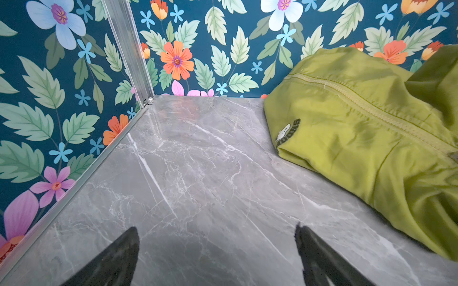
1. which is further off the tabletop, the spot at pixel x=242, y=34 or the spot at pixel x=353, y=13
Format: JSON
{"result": "spot at pixel x=353, y=13"}
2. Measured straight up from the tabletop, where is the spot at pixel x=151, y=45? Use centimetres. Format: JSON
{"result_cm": 10.4}
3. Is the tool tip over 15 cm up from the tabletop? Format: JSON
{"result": false}
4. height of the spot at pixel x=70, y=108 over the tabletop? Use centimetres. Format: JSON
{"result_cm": 5.4}
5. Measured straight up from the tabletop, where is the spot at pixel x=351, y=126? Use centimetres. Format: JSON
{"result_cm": 5.9}
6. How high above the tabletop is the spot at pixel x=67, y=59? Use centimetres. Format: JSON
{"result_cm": 11.7}
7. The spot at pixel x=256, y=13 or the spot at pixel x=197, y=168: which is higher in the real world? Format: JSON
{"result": "spot at pixel x=256, y=13"}
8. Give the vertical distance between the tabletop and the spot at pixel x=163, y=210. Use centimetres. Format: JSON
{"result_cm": 0.0}
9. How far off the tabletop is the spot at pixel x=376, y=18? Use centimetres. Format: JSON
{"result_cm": 14.4}
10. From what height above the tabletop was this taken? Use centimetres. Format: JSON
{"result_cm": 18.5}
